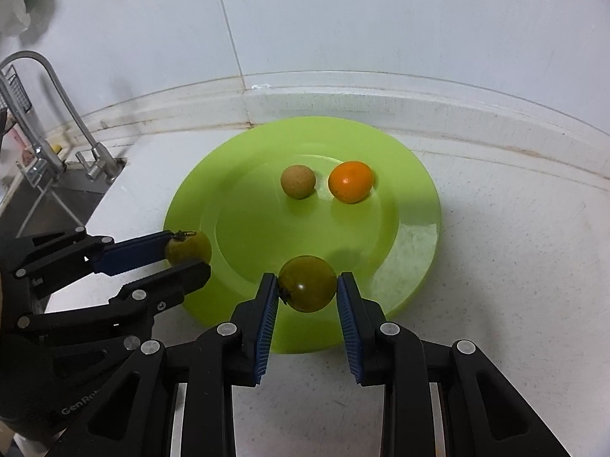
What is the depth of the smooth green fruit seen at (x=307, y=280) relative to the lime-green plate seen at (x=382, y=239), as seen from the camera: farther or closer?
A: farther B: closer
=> B
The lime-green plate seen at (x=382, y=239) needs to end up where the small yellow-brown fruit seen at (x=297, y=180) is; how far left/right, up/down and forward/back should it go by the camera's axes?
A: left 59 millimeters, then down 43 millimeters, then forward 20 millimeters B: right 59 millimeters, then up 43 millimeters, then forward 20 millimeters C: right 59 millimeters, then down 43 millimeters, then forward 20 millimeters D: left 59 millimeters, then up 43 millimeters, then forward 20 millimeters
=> D
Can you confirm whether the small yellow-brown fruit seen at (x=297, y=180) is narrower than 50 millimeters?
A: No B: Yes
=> B
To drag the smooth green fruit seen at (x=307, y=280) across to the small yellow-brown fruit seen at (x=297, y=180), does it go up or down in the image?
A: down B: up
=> B
